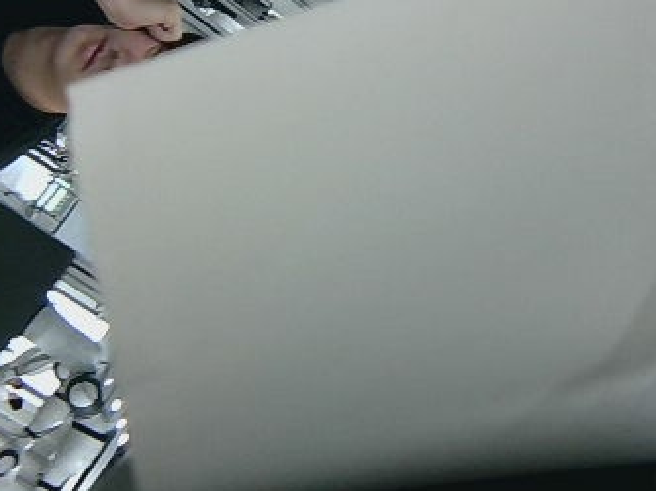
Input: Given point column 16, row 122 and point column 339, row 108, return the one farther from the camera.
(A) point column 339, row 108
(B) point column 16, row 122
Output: B
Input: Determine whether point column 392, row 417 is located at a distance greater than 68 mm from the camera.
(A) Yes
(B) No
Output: A
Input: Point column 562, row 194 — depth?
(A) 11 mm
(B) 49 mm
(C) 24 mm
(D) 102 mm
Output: D
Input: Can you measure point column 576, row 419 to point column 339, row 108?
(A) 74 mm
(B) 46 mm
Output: B
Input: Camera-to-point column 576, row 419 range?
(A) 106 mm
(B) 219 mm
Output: A
